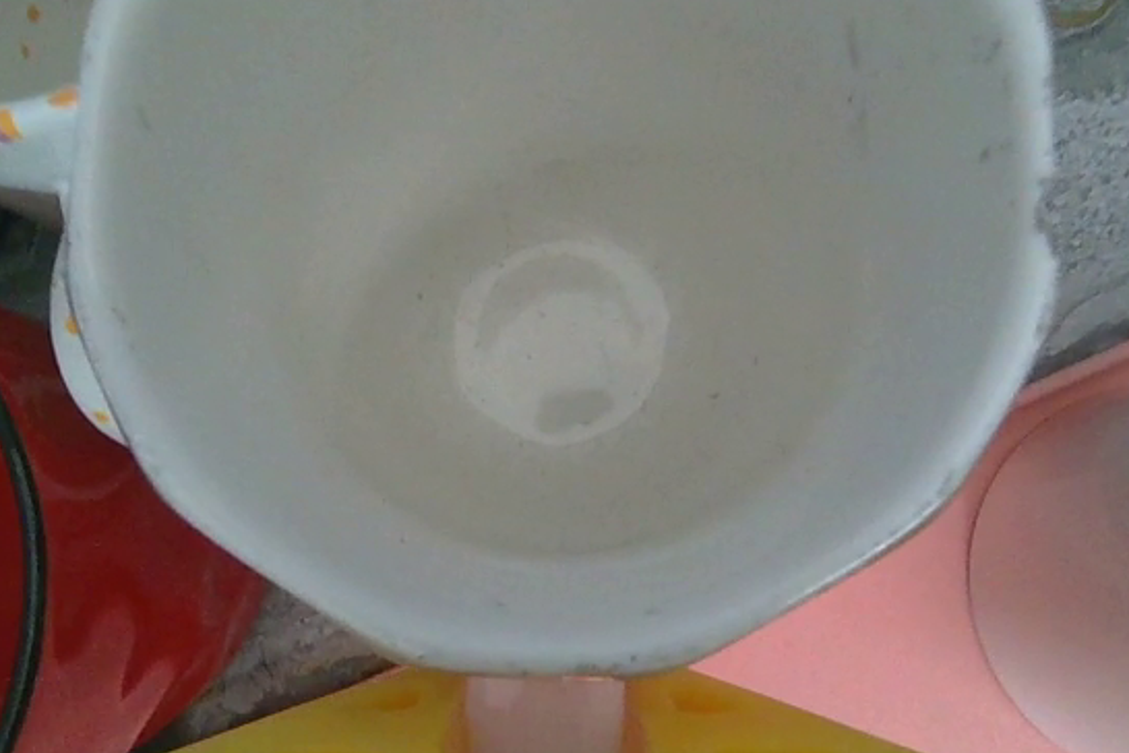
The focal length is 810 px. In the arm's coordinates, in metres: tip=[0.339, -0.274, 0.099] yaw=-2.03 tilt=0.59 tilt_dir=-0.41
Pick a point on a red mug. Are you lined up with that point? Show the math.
Red mug: at (48, 615)
Where the gripper would land: (544, 706)
Error right in the picture ≈ -0.056 m
Error up in the picture ≈ 0.010 m
Picture right, in the arm's axes = (cos(yaw), sin(yaw)) = (cos(-2.03), sin(-2.03)) = (-0.443, -0.896)
Picture up, in the arm's axes = (-sin(yaw), cos(yaw)) = (0.896, -0.443)
Move = error right × picture right + error up × picture up = -0.056 × (-0.443, -0.896) + 0.010 × (0.896, -0.443) = (0.034, 0.046) m
Goal = tip + move = (0.339, -0.274) + (0.034, 0.046) = (0.373, -0.228) m
Distance to move = √(0.034² + 0.046²) = 0.057 m
Lined up (within 0.02 m)? 0.057 ≥ 0.02, so no
